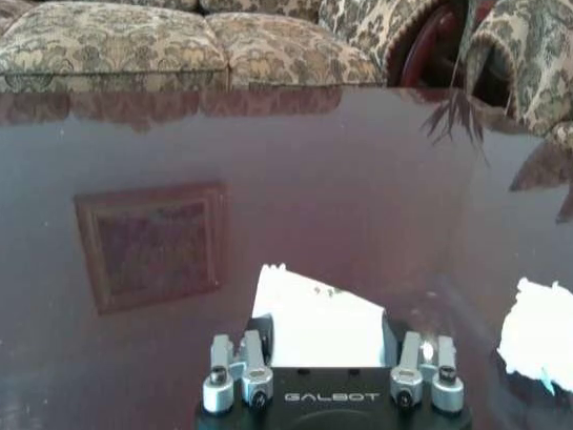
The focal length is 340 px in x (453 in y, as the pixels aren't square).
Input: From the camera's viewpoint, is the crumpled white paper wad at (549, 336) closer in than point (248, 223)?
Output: Yes.
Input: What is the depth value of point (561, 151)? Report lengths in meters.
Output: About 0.610 m.
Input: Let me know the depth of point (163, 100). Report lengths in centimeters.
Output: 58.6 cm, roughly.
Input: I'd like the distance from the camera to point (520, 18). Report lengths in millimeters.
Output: About 978 mm from the camera.
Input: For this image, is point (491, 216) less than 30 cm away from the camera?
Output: No.
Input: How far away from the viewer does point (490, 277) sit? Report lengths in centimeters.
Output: About 35.5 cm from the camera.
